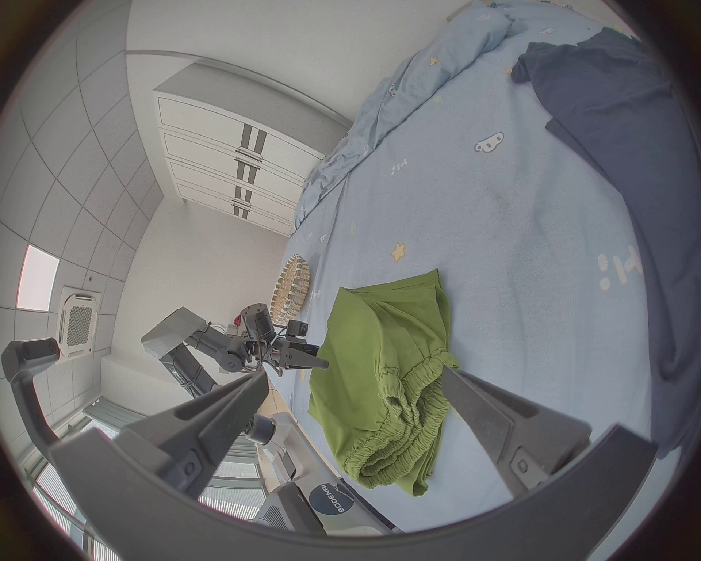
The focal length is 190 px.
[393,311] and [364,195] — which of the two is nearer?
[393,311]

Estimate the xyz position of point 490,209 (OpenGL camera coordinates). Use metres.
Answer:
(0.178, 0.091, -0.197)

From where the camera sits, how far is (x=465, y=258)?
0.703 ft

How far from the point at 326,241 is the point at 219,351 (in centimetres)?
48.1

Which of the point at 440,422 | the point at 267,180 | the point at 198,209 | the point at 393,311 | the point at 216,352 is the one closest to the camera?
the point at 440,422

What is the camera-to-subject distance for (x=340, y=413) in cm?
25.0

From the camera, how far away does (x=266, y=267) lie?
3.117 meters

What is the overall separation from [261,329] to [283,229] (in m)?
2.407

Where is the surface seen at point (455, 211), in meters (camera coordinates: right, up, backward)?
(0.154, 0.102, -0.245)

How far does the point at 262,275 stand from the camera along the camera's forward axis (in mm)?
3112

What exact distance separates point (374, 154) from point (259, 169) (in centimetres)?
136.3

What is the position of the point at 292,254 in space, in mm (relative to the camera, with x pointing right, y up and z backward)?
(-364, 171, -1166)

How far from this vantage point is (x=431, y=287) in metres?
0.226

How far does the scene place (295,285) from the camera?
58.9 centimetres

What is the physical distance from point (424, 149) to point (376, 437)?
0.518 meters

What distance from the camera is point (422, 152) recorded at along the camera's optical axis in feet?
1.132

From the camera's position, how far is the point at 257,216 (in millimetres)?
2227

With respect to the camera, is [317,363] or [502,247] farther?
[317,363]

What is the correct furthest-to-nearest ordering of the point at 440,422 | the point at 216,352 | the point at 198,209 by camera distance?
1. the point at 198,209
2. the point at 216,352
3. the point at 440,422

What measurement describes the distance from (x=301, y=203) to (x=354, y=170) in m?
0.574

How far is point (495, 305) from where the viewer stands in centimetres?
16.8

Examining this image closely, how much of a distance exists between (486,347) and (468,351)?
0.067ft

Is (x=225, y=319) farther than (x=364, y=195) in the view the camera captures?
Yes
